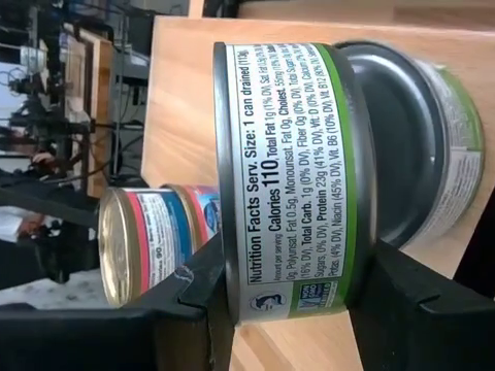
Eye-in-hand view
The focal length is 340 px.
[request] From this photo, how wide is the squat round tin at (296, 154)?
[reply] About 3.4 centimetres
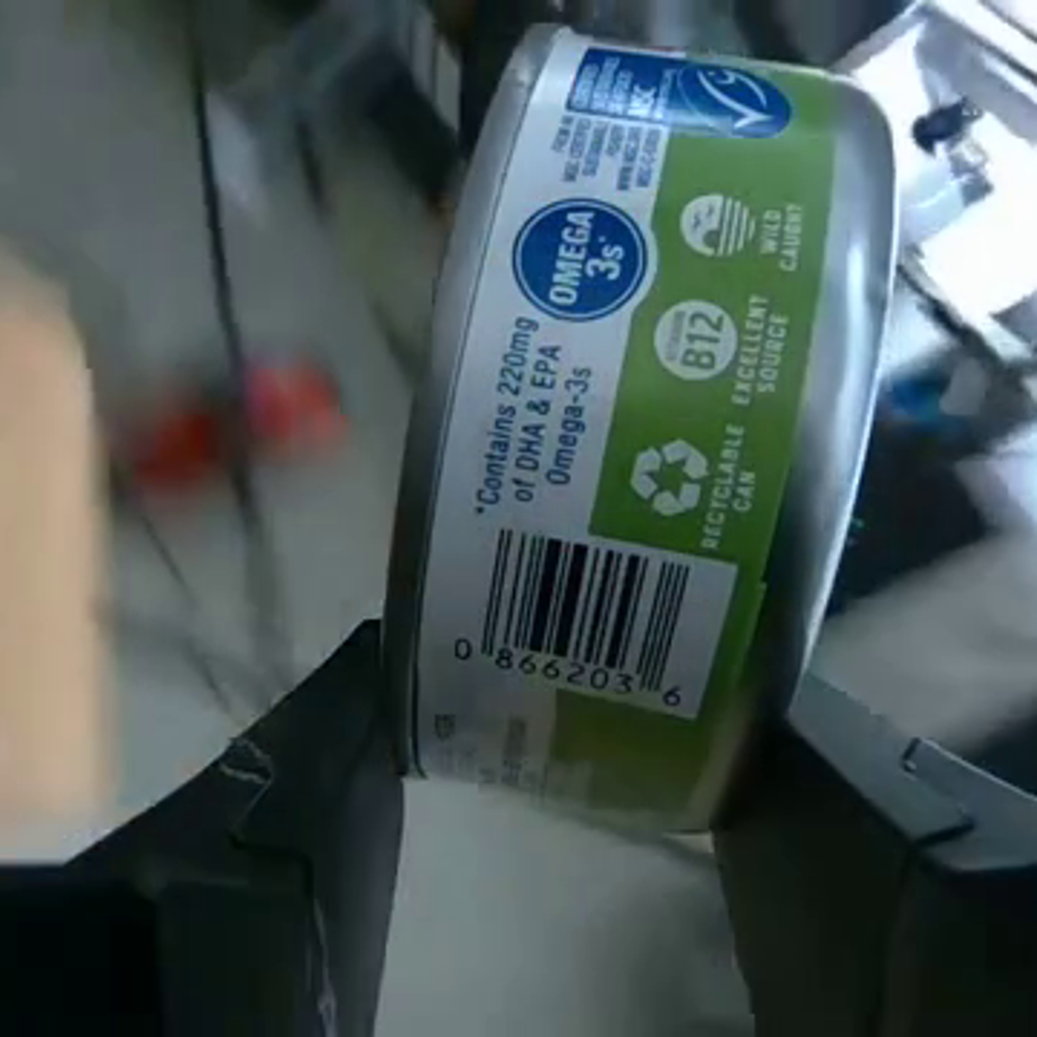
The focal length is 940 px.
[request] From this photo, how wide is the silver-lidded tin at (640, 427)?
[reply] About 3.5 centimetres
